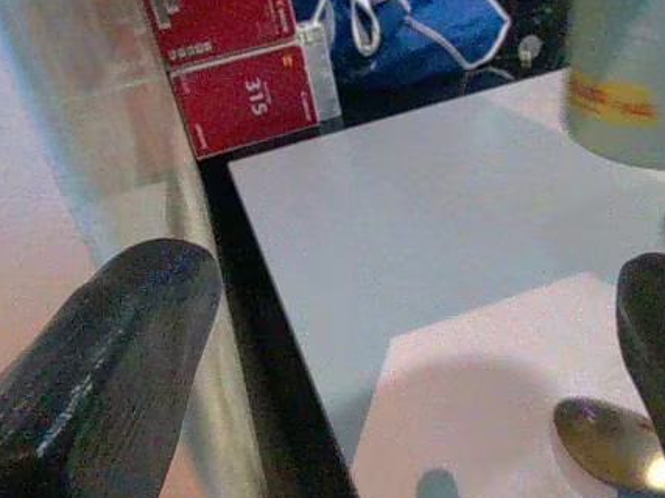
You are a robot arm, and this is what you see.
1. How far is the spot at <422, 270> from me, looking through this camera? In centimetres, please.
42.3 centimetres
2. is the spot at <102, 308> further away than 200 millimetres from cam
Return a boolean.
False
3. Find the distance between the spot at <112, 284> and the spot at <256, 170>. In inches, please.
22.9 inches
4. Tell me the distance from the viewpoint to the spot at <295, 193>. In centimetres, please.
58.2 centimetres
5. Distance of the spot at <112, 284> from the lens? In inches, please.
3.3 inches
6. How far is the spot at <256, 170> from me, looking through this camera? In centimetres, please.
65.7 centimetres
